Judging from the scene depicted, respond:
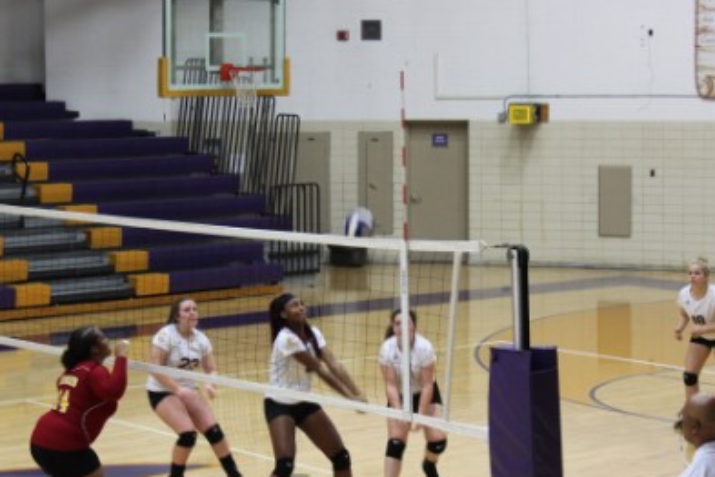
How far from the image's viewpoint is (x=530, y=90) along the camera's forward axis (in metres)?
27.6

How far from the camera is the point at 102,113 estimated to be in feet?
92.9

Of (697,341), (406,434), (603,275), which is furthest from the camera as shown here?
(603,275)

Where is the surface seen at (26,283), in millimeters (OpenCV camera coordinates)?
(-4648, 626, 23104)

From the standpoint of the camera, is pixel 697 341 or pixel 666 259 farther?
pixel 666 259

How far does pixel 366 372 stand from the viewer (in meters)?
18.6

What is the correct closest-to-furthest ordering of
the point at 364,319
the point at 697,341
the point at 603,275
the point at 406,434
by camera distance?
the point at 406,434 < the point at 697,341 < the point at 364,319 < the point at 603,275

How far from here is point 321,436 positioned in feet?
38.4

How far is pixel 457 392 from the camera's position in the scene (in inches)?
674

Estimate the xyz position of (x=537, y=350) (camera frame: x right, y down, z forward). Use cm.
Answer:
(93, 58, 841)

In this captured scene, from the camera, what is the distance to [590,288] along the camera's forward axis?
25285mm

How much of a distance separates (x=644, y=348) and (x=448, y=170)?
8974 millimetres

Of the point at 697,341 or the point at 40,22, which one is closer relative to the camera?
the point at 697,341

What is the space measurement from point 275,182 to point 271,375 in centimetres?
1663

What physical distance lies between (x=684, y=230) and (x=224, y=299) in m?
7.91

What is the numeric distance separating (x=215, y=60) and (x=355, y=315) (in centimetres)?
510

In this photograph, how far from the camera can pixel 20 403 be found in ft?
55.5

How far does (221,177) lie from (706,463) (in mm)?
19804

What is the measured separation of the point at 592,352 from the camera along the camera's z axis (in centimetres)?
1963

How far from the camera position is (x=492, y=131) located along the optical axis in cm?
2782

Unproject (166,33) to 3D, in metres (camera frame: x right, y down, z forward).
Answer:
(-2.87, -3.07, 24.60)

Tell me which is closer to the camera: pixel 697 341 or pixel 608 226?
pixel 697 341

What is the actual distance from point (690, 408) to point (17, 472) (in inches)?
313
